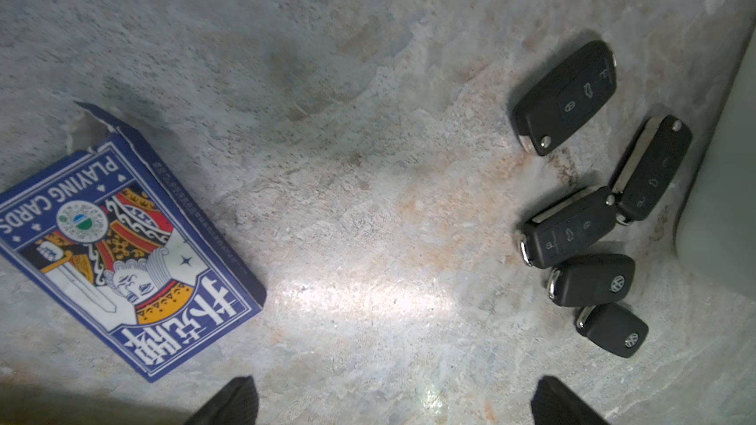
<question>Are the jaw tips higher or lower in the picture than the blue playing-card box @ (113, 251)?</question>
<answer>lower</answer>
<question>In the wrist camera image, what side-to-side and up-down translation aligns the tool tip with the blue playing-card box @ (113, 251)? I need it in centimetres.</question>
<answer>left by 11.0, up by 2.6</answer>
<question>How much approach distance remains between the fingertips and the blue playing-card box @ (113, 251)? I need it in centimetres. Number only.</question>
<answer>3.6</answer>
